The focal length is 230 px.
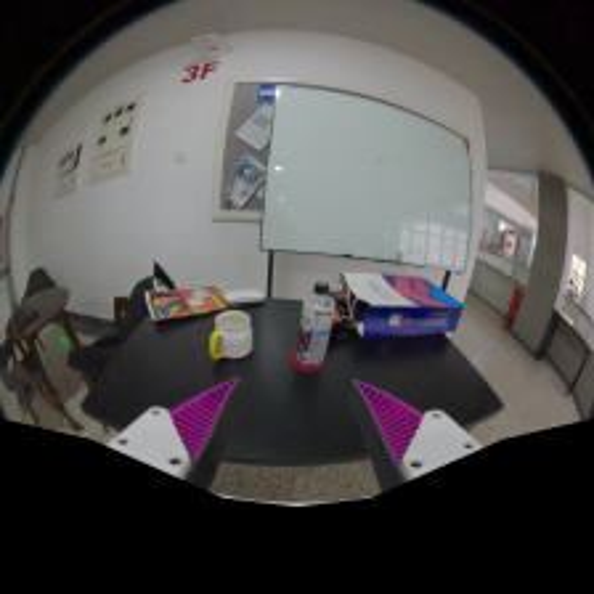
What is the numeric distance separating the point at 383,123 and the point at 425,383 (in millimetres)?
1180

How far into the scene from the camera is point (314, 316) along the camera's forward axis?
0.46m

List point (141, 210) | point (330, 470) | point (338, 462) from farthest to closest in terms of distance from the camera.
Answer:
1. point (141, 210)
2. point (330, 470)
3. point (338, 462)

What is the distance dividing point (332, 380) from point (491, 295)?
486.4 centimetres

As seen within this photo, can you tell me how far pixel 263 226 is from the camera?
1.01 meters

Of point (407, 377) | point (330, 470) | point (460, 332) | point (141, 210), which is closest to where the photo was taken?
point (407, 377)

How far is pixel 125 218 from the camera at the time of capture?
1.29 m

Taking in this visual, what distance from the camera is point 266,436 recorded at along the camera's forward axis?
332mm

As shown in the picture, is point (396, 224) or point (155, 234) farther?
point (155, 234)

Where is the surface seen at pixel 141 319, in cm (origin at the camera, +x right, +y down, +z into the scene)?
(-60.1, 9.0, 74.6)

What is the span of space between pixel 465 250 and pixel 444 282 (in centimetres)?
29.3

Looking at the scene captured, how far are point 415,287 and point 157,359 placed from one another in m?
0.87

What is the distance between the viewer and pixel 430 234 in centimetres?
106.3

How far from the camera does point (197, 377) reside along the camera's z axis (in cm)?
43.3

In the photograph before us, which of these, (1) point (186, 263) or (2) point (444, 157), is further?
(1) point (186, 263)

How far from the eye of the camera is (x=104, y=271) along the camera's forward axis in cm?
142.6

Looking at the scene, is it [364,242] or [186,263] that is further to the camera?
[186,263]

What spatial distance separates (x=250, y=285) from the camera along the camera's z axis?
1.57 m

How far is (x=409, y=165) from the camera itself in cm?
95.0

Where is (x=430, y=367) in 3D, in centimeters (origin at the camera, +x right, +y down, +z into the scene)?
(35.8, 19.1, 52.7)

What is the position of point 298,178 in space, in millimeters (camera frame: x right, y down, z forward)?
(4, -529, 955)

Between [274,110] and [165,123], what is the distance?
0.87m

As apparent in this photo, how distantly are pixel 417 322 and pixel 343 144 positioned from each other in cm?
85.4
